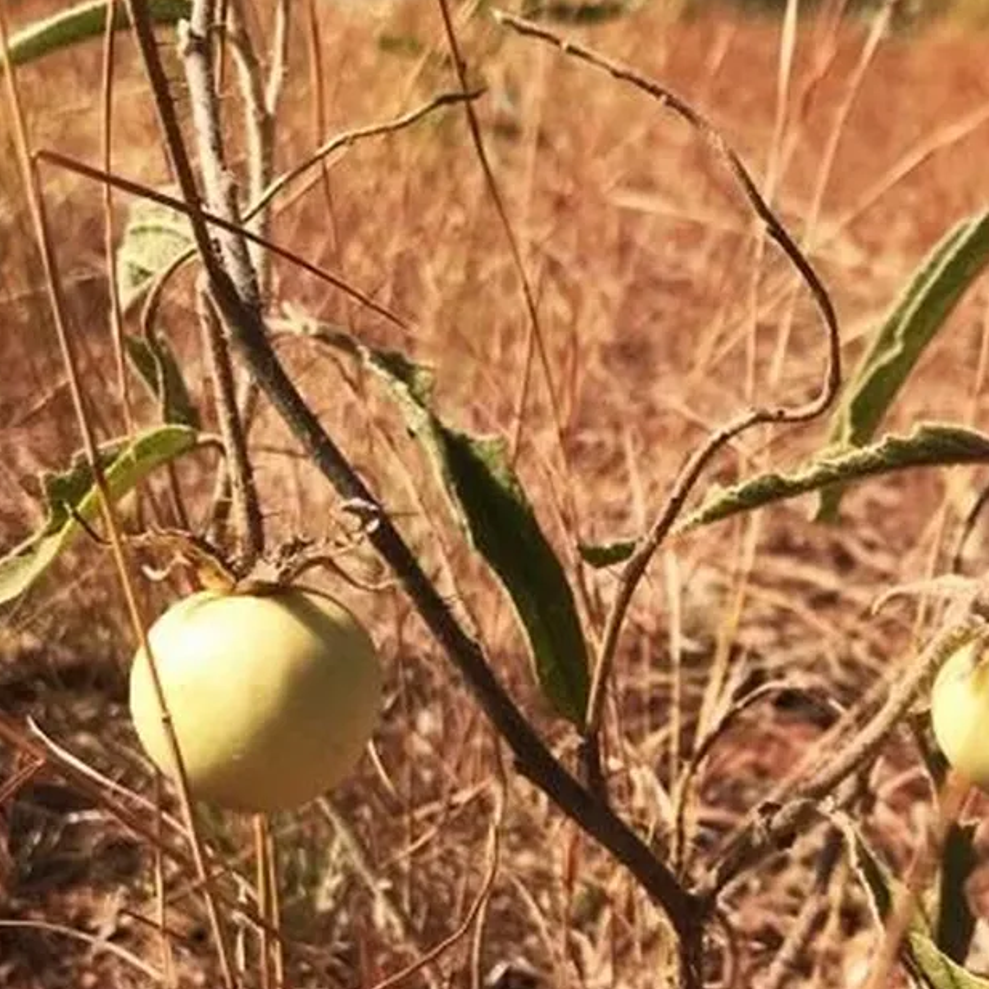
Measured from the camera, the green leaf at (832, 473) is 36.1 centimeters away.
Comparing the point at (927, 297) with the point at (228, 667), the nearer to the camera is the point at (228, 667).
The pale yellow fruit at (257, 694) is at a depth of 33.1 centimeters.
Measured from the camera, the point at (347, 683) is 33.5 centimeters away.
From the viewpoint of this photo, the point at (281, 682) is 33.1 centimeters away.
